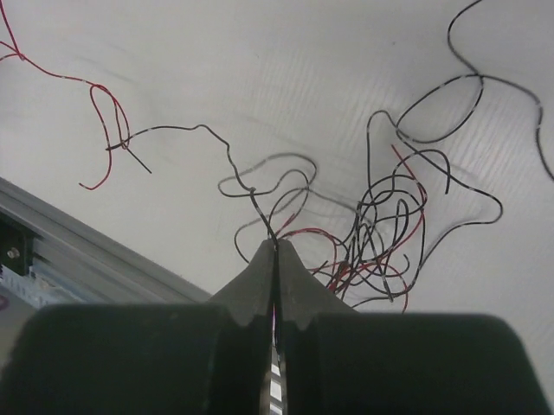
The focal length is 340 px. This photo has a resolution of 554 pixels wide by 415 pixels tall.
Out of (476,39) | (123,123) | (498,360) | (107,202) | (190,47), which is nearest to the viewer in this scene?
(498,360)

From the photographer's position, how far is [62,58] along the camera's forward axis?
1.109 ft

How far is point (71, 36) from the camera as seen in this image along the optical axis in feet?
1.077

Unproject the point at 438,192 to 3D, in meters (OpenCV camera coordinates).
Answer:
(0.120, -0.011, 0.254)

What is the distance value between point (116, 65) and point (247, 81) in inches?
5.45

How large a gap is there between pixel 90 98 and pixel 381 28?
28.4 centimetres

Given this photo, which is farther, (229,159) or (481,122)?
(229,159)

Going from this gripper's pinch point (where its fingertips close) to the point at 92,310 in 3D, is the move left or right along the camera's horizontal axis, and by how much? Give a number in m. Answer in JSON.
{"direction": "left", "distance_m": 0.017}

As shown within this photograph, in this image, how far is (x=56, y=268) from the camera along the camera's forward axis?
423 millimetres

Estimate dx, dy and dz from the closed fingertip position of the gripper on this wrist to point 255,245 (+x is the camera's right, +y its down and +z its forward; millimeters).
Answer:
(-22, 18, 167)

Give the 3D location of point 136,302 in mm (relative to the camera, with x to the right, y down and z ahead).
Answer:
(-168, 110, 387)

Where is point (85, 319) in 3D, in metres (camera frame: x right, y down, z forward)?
(-0.019, 0.011, 0.032)

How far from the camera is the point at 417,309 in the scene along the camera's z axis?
28.2 cm

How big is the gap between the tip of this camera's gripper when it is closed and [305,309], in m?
0.075

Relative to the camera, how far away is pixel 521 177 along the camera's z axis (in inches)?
9.28

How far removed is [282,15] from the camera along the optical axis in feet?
0.855

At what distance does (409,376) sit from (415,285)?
27.3 centimetres

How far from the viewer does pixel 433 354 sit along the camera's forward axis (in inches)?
1.19

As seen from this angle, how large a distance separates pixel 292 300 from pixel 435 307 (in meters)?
0.241

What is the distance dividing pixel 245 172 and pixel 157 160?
0.095 metres

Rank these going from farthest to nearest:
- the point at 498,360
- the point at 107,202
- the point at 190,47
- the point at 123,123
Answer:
the point at 107,202 > the point at 123,123 > the point at 190,47 > the point at 498,360

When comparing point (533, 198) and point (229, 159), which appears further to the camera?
point (229, 159)

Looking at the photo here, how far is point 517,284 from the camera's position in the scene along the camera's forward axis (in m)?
0.252

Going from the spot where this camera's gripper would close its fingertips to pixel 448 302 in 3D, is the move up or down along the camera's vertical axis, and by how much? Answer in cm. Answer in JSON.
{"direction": "down", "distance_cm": 6.0}

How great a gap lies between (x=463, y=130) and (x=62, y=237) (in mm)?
441

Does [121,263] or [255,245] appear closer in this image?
[255,245]

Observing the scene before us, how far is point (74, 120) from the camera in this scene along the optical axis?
0.353 metres
